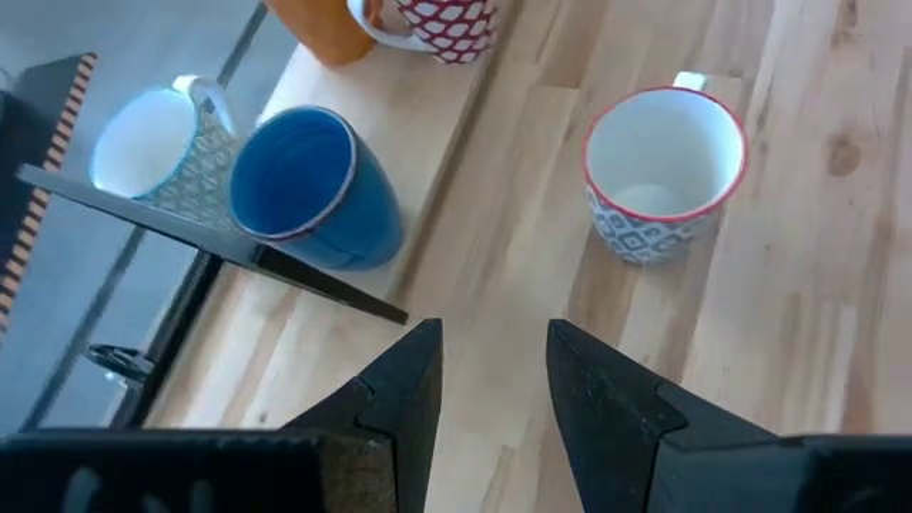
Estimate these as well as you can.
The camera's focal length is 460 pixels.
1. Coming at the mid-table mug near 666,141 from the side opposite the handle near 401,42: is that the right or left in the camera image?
right
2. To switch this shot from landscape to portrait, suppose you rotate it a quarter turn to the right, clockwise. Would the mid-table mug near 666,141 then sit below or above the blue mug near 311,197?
below
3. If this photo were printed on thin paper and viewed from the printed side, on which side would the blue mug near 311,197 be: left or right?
left
